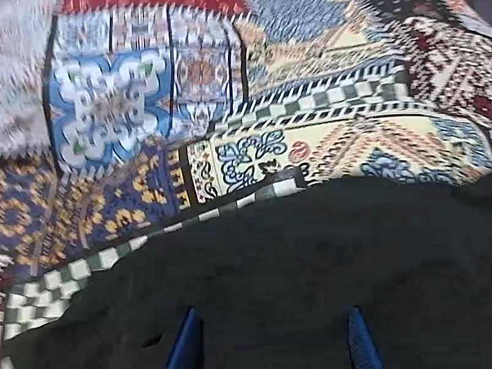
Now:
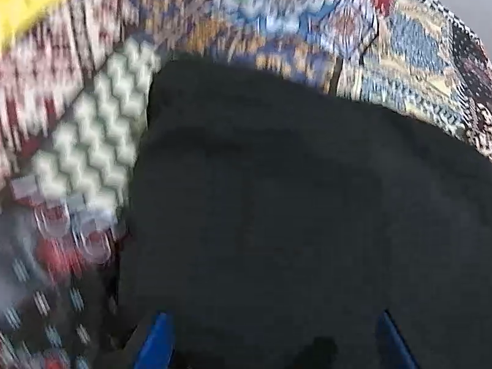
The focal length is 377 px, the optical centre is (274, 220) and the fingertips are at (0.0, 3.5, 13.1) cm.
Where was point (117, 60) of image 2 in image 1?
[9, 326]
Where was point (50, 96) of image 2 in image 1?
out of view
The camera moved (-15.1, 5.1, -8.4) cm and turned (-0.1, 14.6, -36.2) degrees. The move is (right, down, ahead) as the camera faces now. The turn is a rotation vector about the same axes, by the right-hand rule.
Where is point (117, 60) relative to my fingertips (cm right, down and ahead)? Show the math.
Match in image 1: (9, 326)
Lens distortion: too large to triangulate
Depth ≈ 26.2 cm
Right of the camera ≈ -12.5 cm
Down from the camera ≈ -12.7 cm
Offset = (right, down, depth) - fingertips = (-12.5, -12.7, 26.2) - (0.0, 3.5, 13.1) = (-12.5, -16.2, 13.1) cm
Between the fingers? no
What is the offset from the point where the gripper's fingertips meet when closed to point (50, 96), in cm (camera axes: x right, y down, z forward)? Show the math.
Match in image 1: out of view, so can't triangulate
Depth ≈ 20.9 cm
Right of the camera ≈ -14.9 cm
Down from the camera ≈ -8.2 cm
Offset = (right, down, depth) - fingertips = (-14.9, -8.2, 20.9) - (0.0, 3.5, 13.1) = (-14.9, -11.7, 7.8) cm
Between the fingers? no
